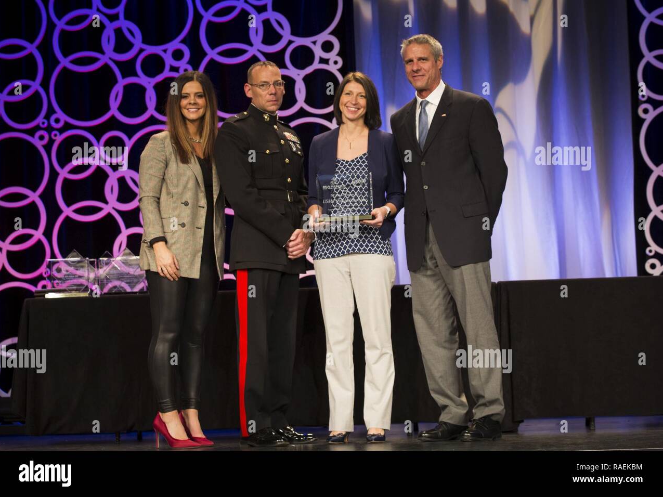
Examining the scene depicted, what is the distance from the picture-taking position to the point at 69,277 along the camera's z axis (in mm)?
4537

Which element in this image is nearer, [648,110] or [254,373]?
[254,373]

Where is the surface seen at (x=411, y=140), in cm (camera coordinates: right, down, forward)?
(39, -53, 370)

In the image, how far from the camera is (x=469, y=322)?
3536mm

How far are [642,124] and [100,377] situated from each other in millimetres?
4379

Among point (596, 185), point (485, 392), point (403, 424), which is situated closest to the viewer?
point (485, 392)

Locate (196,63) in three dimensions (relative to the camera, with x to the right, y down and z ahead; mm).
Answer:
(-1071, -1474, 6011)

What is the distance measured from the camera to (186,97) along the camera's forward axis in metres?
3.74

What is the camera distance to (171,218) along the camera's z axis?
366 cm

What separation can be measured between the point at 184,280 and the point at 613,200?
3.63 m

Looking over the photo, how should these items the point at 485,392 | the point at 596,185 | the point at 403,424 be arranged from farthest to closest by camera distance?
the point at 596,185
the point at 403,424
the point at 485,392

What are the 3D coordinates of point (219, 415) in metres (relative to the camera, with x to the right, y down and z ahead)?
(-0.62, 0.93, 4.22)

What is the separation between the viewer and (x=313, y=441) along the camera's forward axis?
3.61 metres

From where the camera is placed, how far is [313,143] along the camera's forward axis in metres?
3.79

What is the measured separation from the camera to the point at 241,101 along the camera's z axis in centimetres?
598

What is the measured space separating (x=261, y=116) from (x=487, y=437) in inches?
73.6

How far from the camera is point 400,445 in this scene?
338 centimetres

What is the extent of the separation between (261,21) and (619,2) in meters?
2.79

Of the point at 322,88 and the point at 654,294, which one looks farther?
the point at 322,88

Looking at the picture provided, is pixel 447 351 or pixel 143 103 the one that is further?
pixel 143 103

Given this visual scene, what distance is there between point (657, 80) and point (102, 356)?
4552mm

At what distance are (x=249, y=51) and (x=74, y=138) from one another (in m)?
1.58

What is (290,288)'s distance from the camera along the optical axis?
3707mm
